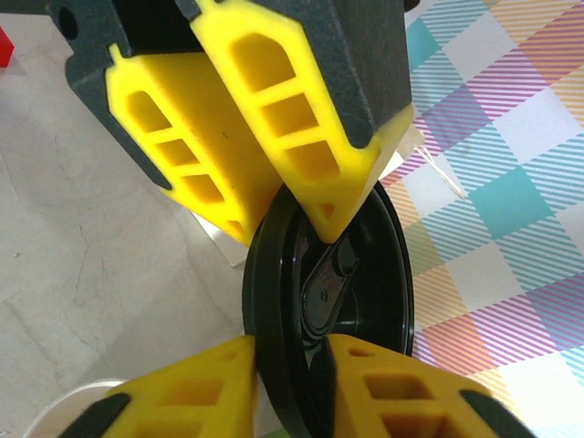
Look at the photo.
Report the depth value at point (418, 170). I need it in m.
0.659

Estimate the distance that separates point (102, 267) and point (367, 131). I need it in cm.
36.2

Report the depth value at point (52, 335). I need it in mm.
300

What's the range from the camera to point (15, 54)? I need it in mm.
408

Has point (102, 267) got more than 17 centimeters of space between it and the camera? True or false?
True

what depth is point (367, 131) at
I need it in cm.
6.5

